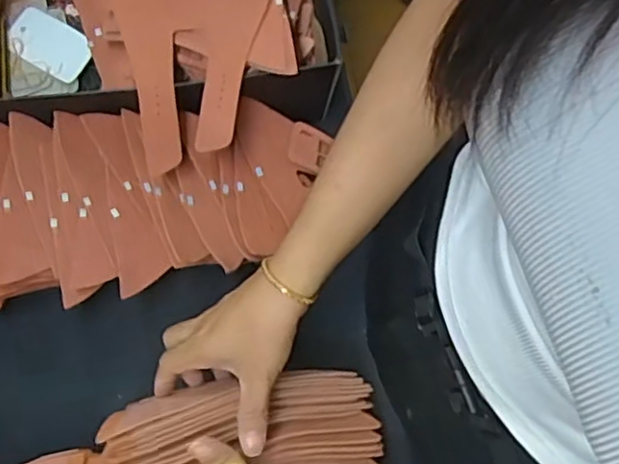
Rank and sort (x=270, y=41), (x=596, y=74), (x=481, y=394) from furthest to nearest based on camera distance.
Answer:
(x=270, y=41) > (x=481, y=394) > (x=596, y=74)

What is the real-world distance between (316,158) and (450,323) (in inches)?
10.29

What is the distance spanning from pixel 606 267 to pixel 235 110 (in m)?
0.357

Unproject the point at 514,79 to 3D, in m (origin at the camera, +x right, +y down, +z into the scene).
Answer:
(0.073, -0.055, 0.245)

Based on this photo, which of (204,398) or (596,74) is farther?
(204,398)

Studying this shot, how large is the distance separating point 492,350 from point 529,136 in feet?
0.540

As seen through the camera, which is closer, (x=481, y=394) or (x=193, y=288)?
(x=481, y=394)

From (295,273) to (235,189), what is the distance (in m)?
0.168

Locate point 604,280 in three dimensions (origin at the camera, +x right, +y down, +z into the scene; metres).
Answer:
(0.098, 0.016, 0.233)

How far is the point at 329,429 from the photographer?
0.511 m

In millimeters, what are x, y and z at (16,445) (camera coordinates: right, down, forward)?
(-259, 189, 565)

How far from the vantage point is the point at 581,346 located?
0.790 ft

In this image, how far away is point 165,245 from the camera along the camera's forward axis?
1.797 feet

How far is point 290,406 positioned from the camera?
0.509 m

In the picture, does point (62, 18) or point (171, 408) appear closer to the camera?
point (171, 408)

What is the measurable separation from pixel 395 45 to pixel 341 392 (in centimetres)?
27.5

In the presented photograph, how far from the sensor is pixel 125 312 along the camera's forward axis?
1.996ft

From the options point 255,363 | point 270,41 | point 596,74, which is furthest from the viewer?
point 270,41

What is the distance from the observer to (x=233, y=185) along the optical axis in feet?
1.874

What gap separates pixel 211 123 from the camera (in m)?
0.526

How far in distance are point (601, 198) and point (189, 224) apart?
37.8cm

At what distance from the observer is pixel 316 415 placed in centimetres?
51.4

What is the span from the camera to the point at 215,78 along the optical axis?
1.759ft
